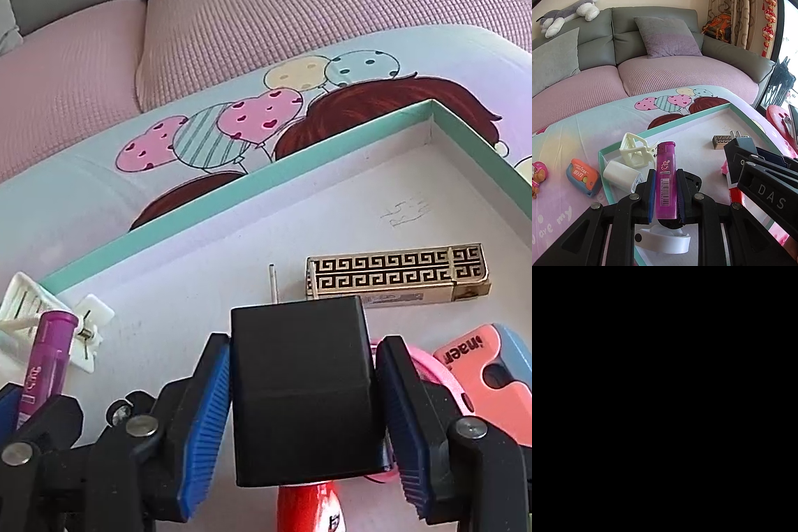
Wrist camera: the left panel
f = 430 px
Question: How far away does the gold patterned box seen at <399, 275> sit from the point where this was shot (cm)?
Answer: 18.3 cm, roughly.

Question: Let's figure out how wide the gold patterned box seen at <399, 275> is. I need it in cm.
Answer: About 2.4 cm.

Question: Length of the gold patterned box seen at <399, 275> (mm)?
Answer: Roughly 81 mm.

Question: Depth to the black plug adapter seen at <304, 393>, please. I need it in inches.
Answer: The depth is 4.2 in.

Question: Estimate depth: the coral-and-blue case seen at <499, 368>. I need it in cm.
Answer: Close to 14.3 cm.

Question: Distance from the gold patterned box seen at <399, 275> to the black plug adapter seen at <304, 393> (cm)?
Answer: approx 9.0 cm

